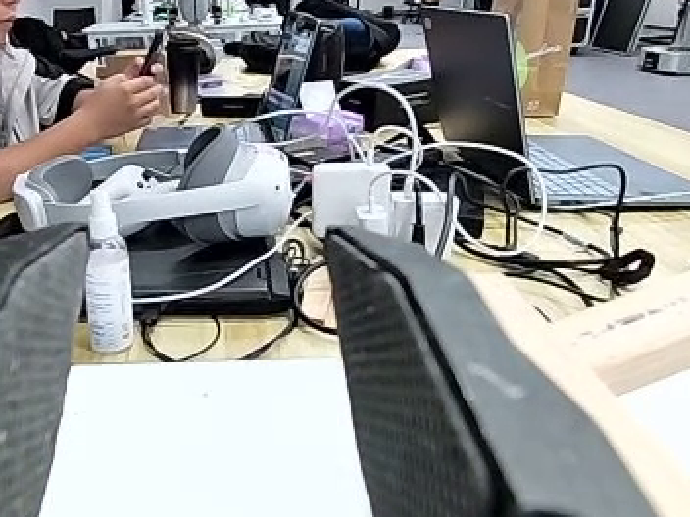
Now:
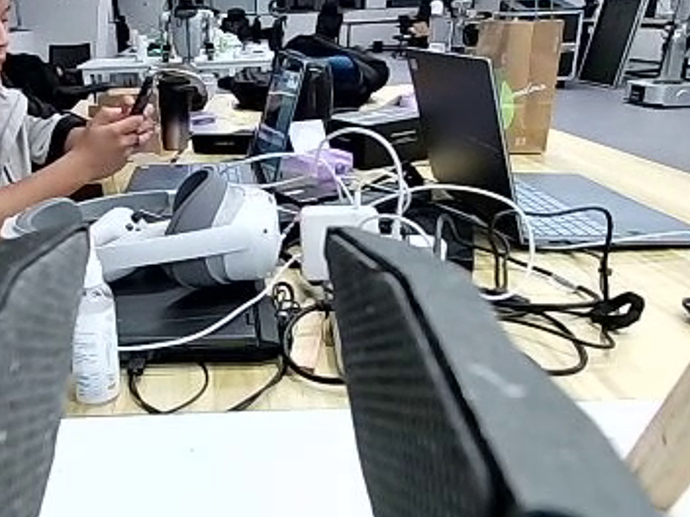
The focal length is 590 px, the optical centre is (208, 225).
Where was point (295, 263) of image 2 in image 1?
[304, 222]
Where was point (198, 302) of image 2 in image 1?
[210, 256]
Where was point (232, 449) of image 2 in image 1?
[245, 394]
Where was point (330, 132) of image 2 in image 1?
[342, 90]
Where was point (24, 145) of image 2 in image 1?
[32, 106]
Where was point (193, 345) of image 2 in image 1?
[205, 298]
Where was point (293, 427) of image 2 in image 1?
[304, 375]
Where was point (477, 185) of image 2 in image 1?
[490, 142]
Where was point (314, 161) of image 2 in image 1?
[325, 122]
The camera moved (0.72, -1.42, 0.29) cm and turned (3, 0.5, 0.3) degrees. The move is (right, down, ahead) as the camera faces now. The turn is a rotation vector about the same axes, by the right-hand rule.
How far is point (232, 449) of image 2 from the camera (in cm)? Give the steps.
Match in image 1: (245, 394)
Lens distortion: small
Without the rotation = (245, 394) rotated by (-3, -0.5, -0.3) degrees = (241, 428)
Disparity in y = 428 − 449 = -21 px
Pixels from centre = 428 − 225 = 203 px
Depth = (focal length × move down − pixels from centre × move ahead) / disparity = (590 × (-1.42) − 203 × 0.29) / (-21) = (-837.8 − 58.87) / (-21) = -896.67 / (-21) = 42.7 cm
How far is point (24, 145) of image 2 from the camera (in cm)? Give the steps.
Match in image 1: (32, 106)
Lens distortion: small
Without the rotation = (32, 106) rotated by (-3, -0.5, -0.3) degrees = (27, 138)
Disparity in y = 138 − 145 = -7 px, too small to triangulate
Depth ≈ 115.2 cm
